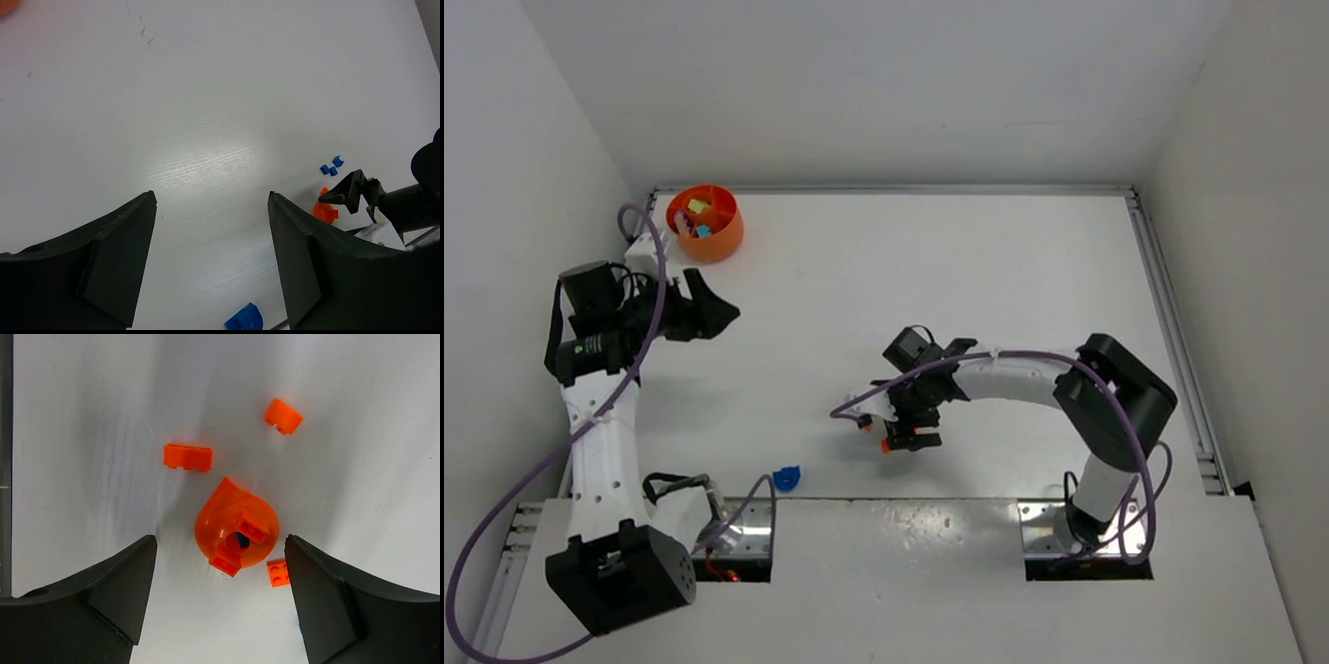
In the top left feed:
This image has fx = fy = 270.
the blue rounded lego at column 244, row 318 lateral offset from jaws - 3.7 cm right
